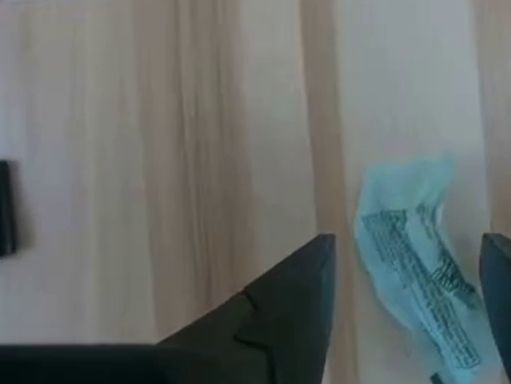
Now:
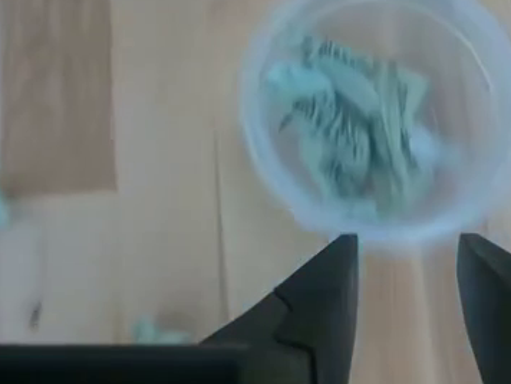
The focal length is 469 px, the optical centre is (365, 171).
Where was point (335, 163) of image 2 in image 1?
out of view
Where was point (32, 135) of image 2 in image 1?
out of view
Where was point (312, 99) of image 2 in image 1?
out of view
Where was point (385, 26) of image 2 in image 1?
out of view
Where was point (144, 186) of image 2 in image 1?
out of view
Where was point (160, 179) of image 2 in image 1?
out of view
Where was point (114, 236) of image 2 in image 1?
out of view
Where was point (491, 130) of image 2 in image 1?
out of view
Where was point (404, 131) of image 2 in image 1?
out of view
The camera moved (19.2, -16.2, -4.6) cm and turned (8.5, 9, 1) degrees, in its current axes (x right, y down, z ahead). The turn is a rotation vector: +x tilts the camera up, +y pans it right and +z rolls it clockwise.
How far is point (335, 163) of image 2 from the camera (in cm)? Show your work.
In image 1: out of view, so can't triangulate
Estimated depth ≈ 17.8 cm
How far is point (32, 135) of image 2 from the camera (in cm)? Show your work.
In image 1: out of view, so can't triangulate
Estimated depth ≈ 20.2 cm
